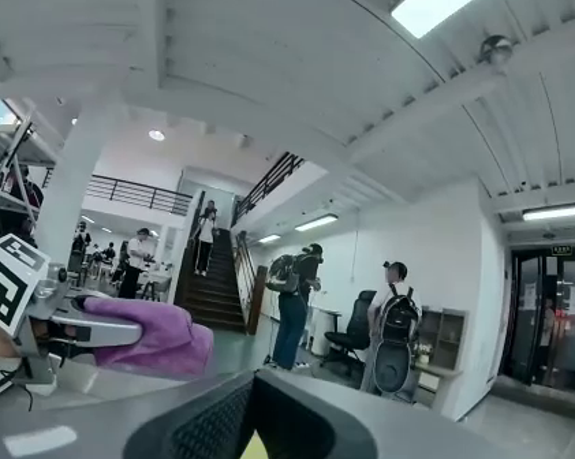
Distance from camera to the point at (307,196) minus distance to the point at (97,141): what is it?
1.9 m

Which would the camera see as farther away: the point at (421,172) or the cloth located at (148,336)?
The point at (421,172)

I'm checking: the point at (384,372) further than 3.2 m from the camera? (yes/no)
No

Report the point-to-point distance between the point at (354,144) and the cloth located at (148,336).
2.4 m

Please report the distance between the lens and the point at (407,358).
1.6 m

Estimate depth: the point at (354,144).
2.2 m

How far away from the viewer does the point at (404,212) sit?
2.8 m

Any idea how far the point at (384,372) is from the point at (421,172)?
2.3 m

